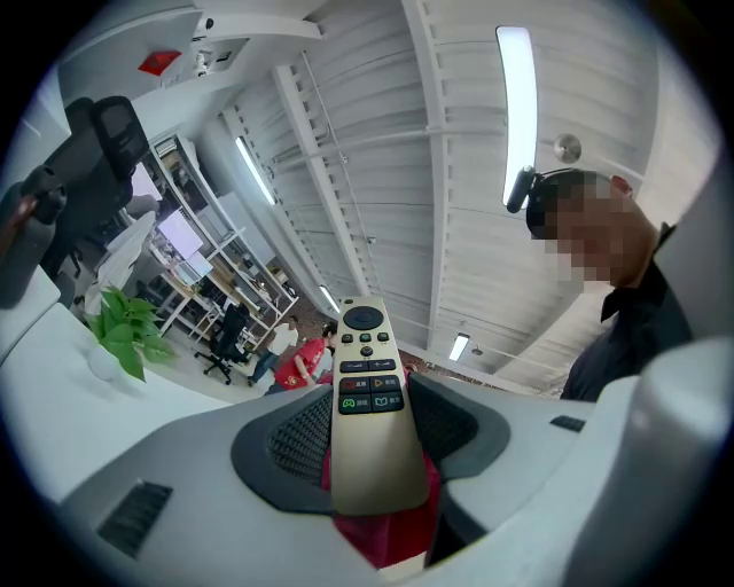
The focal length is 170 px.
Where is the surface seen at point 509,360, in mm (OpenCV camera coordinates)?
(2700, 1371, 2627)

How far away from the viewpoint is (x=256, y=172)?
2.004 m

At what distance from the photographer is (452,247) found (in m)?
1.982

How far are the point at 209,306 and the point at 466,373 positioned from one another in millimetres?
5120

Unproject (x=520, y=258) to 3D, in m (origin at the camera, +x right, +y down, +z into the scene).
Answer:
(1.694, -0.346, 1.555)

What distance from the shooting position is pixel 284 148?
6.469 ft

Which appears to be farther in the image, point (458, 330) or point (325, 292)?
point (325, 292)

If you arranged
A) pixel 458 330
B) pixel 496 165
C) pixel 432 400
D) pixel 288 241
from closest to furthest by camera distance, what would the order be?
pixel 432 400
pixel 496 165
pixel 458 330
pixel 288 241

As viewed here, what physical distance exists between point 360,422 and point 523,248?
222.1 cm

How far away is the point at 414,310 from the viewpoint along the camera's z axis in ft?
11.390

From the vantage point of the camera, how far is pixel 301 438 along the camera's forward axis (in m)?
0.062

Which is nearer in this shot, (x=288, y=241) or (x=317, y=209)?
(x=317, y=209)

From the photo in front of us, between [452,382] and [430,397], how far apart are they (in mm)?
16

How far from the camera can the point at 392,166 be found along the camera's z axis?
1629 millimetres

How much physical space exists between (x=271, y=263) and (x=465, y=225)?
182.00 inches

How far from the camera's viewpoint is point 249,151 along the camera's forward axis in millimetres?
1797

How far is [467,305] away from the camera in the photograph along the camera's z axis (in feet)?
8.290

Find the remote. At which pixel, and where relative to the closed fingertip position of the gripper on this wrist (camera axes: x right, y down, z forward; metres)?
(368, 414), offset (-0.008, 0.020, -0.022)
